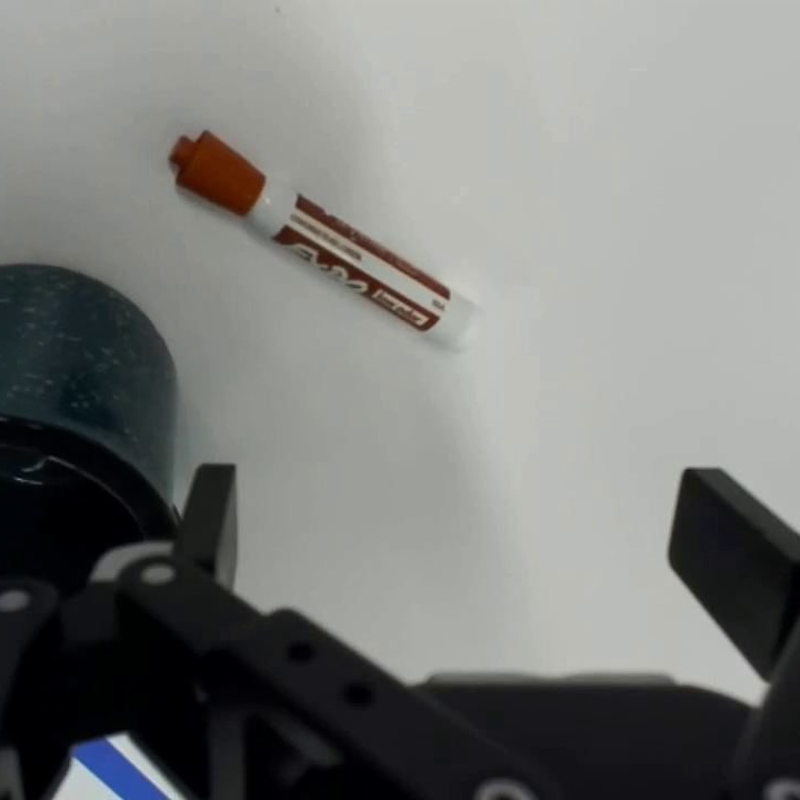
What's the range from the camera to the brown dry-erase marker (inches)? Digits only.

9.9

